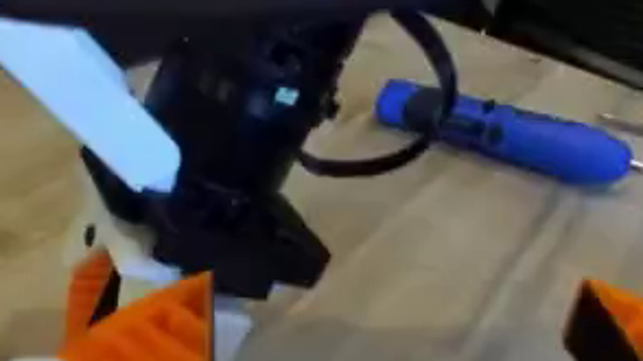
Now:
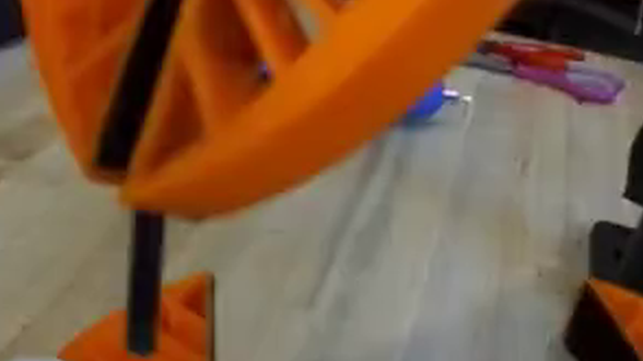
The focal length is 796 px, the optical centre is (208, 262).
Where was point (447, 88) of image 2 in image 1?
[634, 158]
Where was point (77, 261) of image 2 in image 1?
hidden
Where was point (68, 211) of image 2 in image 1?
hidden
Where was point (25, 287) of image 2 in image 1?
hidden
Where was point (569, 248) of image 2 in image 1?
out of view
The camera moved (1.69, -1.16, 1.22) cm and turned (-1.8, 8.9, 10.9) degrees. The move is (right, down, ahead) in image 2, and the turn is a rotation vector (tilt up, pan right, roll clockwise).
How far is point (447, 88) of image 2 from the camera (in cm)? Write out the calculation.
Match in image 1: (634, 158)
Lens distortion: small
Without the rotation = (634, 158) rotated by (1.8, -8.9, -10.9) degrees = (461, 77)
Shift in x = 461 - 447 = 14 px
Pixels from centre = 461 - 208 = 253 px
Depth = (focal length * move right - pixels from centre * move ahead) / shift = (796 * 1.69 - 253 * 1.22) / 14 = (1345.24 - 308.66) / 14 = 1036.58 / 14 = 74.0 cm
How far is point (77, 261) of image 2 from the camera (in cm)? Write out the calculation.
Match in image 1: hidden, so can't triangulate
Depth by eye ≈ 47.0 cm
